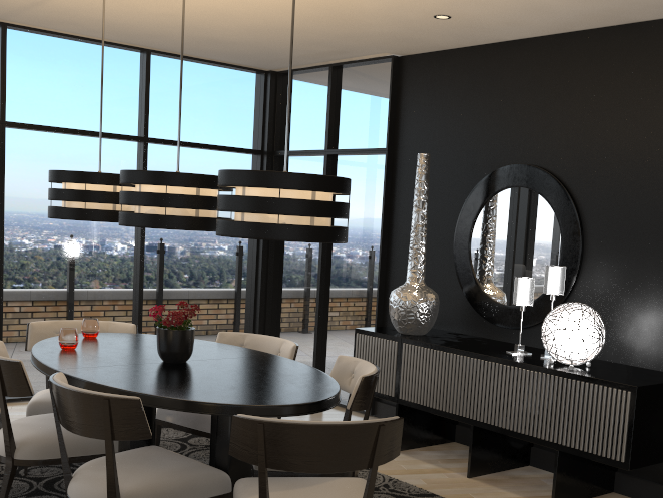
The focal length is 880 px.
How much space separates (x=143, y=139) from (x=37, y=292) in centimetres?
145

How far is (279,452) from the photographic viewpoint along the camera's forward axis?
10.1ft

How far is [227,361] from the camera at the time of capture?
4434 millimetres

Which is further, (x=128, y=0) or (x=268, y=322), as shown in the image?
(x=268, y=322)

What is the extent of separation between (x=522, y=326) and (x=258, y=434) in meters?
2.99

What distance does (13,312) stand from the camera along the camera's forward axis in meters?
6.67

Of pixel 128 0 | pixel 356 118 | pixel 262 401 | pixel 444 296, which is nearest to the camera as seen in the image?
pixel 262 401

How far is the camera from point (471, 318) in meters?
6.05

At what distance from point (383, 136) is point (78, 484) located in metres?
3.97

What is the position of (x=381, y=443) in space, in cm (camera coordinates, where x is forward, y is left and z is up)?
(315, -18, -70)

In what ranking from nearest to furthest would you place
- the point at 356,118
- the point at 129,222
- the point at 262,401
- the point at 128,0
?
the point at 262,401, the point at 129,222, the point at 128,0, the point at 356,118

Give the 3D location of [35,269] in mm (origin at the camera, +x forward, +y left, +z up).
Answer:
(6756, 2219, -158)

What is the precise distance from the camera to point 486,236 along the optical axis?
5944 mm

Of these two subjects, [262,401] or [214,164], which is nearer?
[262,401]

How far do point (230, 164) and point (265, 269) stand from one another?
3.12 ft

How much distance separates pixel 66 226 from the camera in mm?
6885

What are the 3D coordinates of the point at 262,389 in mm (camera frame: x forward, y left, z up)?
(3769, 294, -602)

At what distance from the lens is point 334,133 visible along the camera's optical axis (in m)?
7.28

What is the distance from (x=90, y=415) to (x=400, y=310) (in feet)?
9.26

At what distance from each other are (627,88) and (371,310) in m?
2.63

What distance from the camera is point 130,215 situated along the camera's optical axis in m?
4.15

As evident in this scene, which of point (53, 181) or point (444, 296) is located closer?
point (53, 181)

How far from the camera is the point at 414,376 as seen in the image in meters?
5.62
